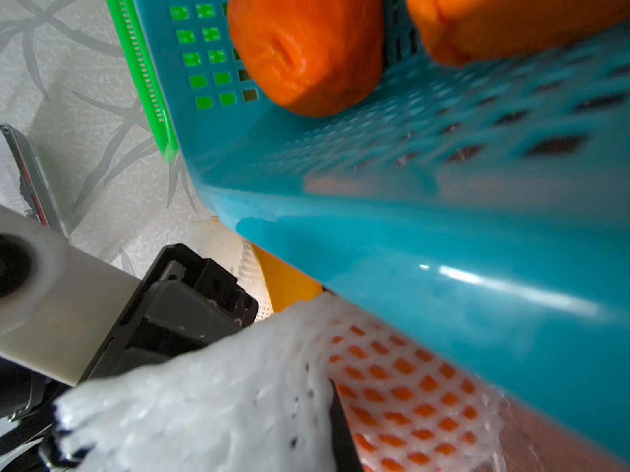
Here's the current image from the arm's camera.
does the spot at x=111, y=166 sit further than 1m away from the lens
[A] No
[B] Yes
A
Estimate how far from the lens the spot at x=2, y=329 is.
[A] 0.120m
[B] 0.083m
B
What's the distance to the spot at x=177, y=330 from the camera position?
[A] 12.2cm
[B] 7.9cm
A
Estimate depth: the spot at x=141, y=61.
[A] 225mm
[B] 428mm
B
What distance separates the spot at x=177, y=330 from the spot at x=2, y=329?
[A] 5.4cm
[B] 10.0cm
A
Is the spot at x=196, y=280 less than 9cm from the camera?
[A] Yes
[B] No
B
